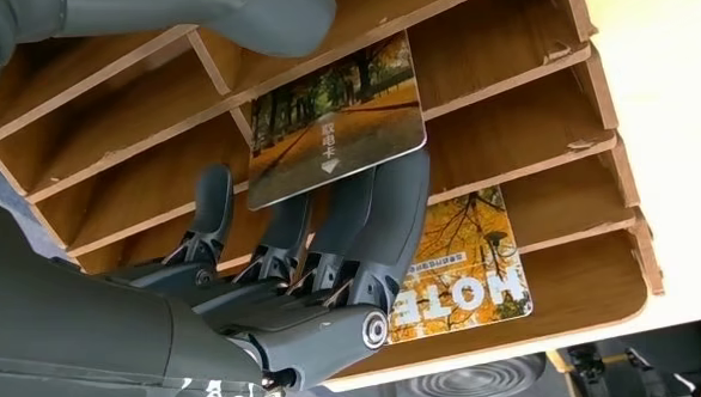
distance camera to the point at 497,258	163 mm
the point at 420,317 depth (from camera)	165 mm
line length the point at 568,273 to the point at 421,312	55 mm
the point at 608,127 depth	144 mm
